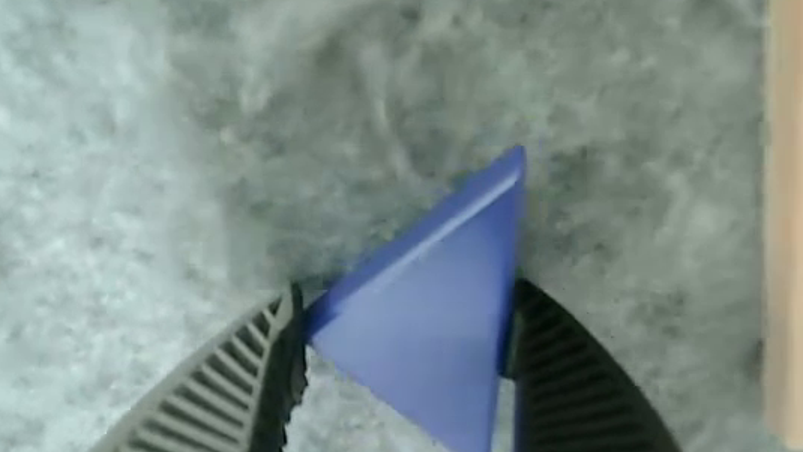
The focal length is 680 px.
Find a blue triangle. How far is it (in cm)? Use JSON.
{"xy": [413, 323], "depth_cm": 11.3}
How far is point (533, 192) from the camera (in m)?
0.11
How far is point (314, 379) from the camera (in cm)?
13.2
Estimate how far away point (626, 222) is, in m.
0.12
